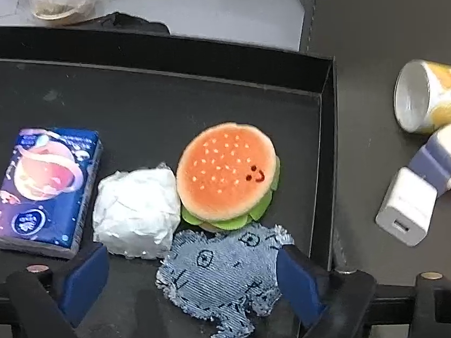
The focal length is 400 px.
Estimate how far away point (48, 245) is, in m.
0.194
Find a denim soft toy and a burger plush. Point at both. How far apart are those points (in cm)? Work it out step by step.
Denim soft toy: at (224, 273), depth ~ 17.9 cm
Burger plush: at (227, 176), depth ~ 19.4 cm
Difference across the image ~ 4.4 cm
Depth difference = 19.4 - 17.9 = 1.5 cm
Distance = sqrt(difference across the image**2 + depth difference**2) = sqrt(4.4**2 + 1.5**2) = 4.6 cm
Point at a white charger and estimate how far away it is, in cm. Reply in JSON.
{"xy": [409, 214], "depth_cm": 23.9}
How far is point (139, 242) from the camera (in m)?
0.189
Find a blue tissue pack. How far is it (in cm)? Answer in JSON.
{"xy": [45, 189], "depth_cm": 20.7}
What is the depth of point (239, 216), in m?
0.189
